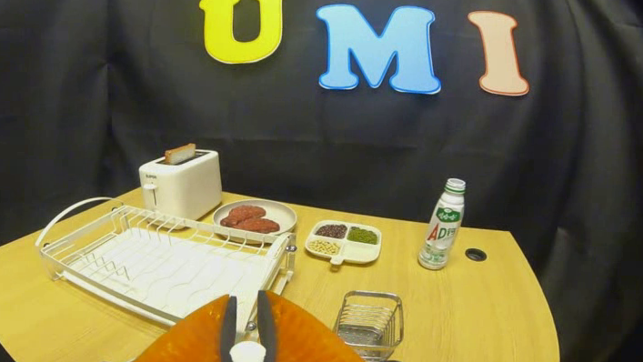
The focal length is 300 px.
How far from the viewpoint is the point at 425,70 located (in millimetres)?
756

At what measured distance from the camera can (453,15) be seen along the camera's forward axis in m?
0.682

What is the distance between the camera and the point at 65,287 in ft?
1.120

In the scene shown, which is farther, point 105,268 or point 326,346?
point 105,268

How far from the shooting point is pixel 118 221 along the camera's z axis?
0.593 m

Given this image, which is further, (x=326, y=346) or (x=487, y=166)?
(x=487, y=166)

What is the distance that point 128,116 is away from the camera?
3.030 feet

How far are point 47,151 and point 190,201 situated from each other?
62.5 centimetres

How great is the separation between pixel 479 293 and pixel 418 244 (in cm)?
22.5

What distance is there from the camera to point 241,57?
2.686 ft

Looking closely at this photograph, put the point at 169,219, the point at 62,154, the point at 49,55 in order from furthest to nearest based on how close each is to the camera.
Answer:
the point at 62,154, the point at 49,55, the point at 169,219

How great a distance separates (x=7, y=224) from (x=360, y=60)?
1272 mm

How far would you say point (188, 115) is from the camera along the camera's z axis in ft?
2.942

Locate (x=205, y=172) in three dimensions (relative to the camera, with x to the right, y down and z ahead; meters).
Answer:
(-0.287, -0.025, 0.700)

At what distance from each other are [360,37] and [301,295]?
0.753 meters

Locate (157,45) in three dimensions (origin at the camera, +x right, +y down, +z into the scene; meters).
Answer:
(-0.544, -0.555, 0.828)

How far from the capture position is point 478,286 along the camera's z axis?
48.8 cm

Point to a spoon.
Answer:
(247, 360)
